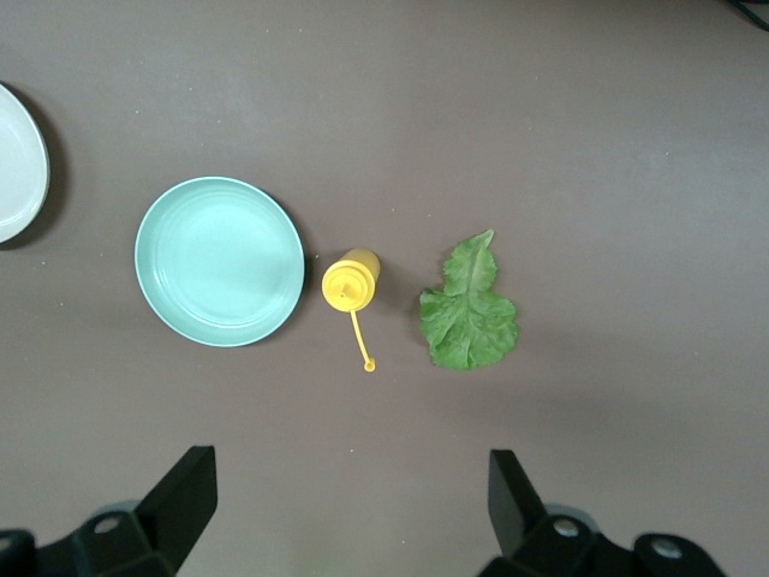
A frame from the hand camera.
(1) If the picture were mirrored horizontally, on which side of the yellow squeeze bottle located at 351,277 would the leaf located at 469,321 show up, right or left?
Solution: Left.
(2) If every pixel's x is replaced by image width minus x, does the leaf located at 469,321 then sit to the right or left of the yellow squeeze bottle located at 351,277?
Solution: Left.
